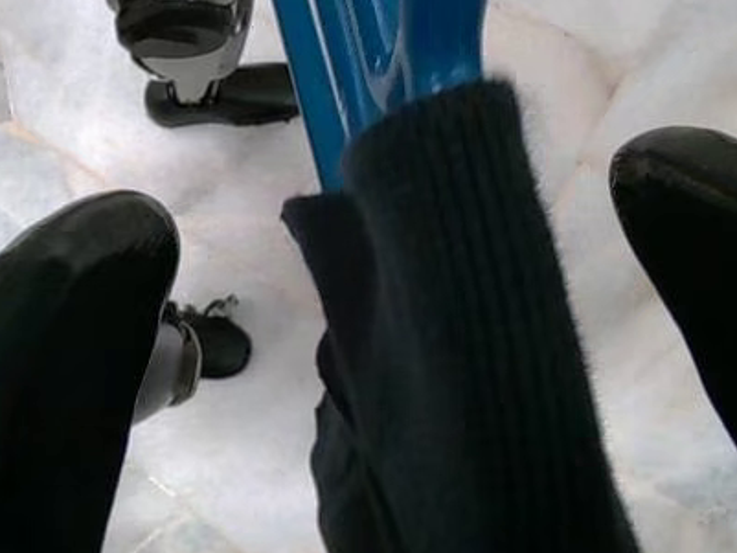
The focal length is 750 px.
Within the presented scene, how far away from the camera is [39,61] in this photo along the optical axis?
85.0 centimetres

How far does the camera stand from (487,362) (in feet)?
0.21

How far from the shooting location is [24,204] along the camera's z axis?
824 millimetres

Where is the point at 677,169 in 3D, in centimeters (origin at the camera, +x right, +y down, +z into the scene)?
(3.6, -1.3, 8.9)

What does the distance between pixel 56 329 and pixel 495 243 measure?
1.60 inches

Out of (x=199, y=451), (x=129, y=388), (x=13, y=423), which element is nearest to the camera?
(x=13, y=423)

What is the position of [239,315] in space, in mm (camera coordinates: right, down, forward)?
(-140, 41, 805)

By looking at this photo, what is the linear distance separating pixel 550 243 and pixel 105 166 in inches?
32.31

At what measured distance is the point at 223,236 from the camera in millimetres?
804

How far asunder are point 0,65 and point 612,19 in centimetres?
71.0

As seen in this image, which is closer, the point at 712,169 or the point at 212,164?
the point at 712,169

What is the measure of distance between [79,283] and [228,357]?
2.360ft

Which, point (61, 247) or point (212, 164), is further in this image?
point (212, 164)

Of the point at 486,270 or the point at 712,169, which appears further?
the point at 712,169

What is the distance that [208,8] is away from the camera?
453mm

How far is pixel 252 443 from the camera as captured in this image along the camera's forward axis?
79.7 centimetres

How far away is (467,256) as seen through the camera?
63 mm

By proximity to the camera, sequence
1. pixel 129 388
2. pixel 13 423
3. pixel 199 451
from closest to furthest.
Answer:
pixel 13 423
pixel 129 388
pixel 199 451

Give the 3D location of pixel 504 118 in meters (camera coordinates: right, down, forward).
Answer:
(0.011, -0.013, 0.063)

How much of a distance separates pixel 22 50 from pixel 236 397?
480mm

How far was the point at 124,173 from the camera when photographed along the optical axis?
814mm

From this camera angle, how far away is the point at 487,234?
62mm

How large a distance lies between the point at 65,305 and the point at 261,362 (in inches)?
29.25
